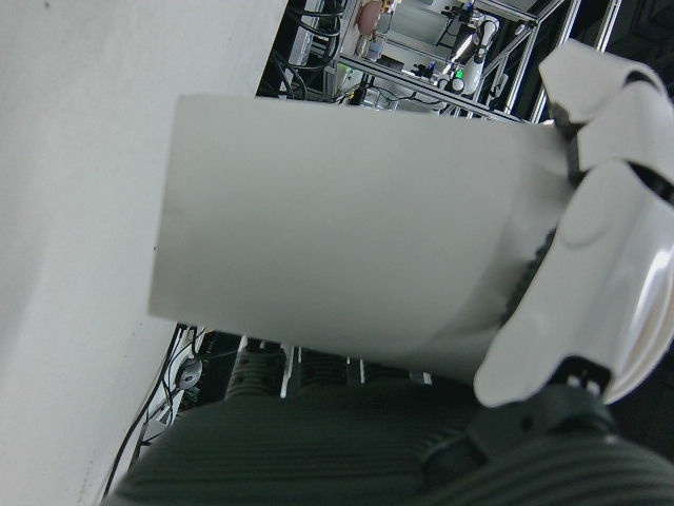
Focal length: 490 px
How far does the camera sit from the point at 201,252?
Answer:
I'd estimate 12.2 cm.
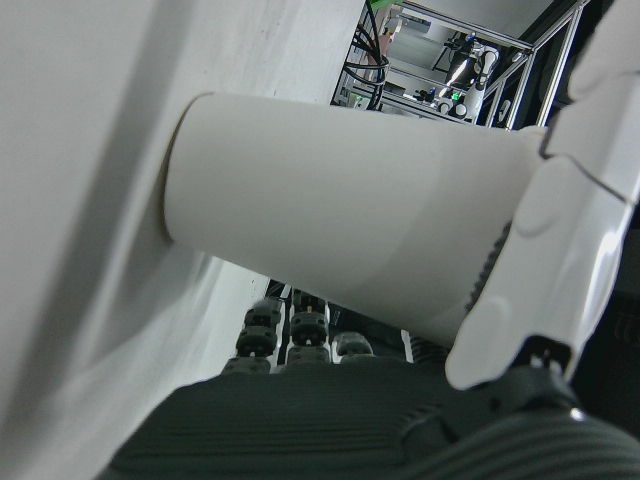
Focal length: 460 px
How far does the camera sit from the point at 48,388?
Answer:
I'd estimate 12.2 cm.
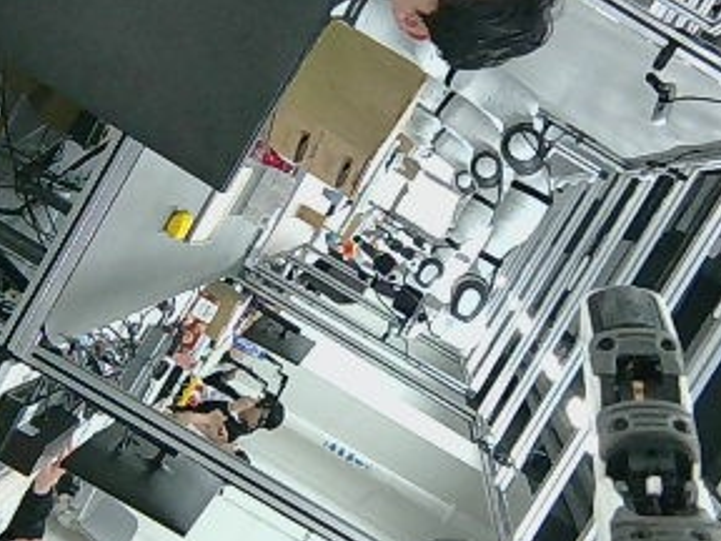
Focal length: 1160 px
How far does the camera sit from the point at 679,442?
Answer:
I'd estimate 25.6 cm.
